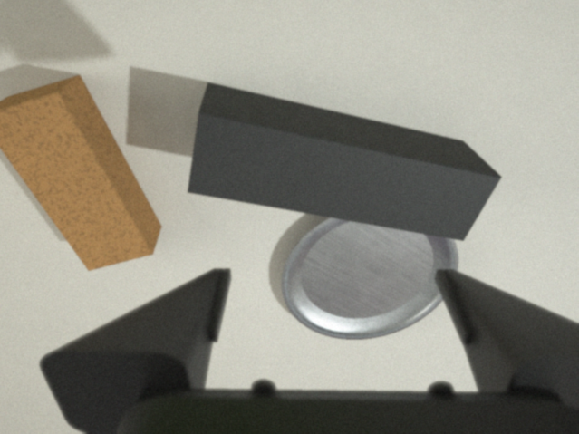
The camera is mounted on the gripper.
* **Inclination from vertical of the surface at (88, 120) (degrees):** 0
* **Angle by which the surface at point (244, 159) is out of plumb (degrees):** 90
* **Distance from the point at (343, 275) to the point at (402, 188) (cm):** 12
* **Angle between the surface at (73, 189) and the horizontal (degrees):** 0
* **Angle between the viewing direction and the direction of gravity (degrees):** 34
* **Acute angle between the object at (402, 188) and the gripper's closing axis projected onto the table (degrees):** 15
